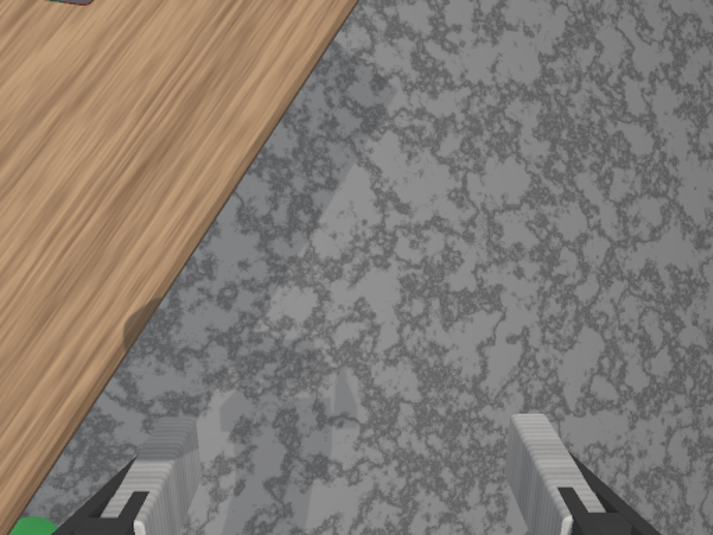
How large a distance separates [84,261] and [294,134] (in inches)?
35.17

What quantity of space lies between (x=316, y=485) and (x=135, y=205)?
93.7 cm

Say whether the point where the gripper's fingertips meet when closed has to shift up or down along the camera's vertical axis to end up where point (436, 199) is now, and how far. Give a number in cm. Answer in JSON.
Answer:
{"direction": "up", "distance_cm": 18.1}

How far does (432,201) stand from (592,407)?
59.8cm

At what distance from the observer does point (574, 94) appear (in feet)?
3.909

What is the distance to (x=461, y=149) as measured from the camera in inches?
43.00

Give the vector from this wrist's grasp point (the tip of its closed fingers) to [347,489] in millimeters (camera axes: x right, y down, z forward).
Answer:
(-16, 380, 863)

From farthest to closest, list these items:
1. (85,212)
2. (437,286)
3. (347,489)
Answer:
(437,286) → (347,489) → (85,212)

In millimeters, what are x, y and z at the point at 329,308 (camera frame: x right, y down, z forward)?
(-52, 78, 987)

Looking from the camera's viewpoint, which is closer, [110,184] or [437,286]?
[110,184]

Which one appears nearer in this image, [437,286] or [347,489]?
[347,489]

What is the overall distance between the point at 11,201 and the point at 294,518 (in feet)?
3.140

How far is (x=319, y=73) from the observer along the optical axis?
100.1 cm

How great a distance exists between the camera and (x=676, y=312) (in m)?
1.260

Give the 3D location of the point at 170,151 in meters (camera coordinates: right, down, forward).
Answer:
(-0.047, -0.029, 0.131)

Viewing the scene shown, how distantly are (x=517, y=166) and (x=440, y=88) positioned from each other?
239 mm

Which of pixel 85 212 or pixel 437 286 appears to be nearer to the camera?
pixel 85 212

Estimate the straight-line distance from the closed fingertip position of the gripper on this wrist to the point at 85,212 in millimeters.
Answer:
85

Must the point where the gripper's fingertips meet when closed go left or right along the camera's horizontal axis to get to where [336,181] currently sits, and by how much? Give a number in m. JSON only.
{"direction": "left", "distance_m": 0.038}

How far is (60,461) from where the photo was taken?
836 mm

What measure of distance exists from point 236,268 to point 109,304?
32.50 inches

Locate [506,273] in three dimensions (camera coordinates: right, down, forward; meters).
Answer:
(0.322, 0.013, 1.114)

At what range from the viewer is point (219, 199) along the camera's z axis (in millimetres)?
135

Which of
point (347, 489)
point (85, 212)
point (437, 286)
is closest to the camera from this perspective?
point (85, 212)

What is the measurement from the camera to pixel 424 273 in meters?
1.053

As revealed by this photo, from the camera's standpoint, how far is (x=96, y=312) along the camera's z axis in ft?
0.408

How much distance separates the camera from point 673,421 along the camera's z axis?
4.079ft
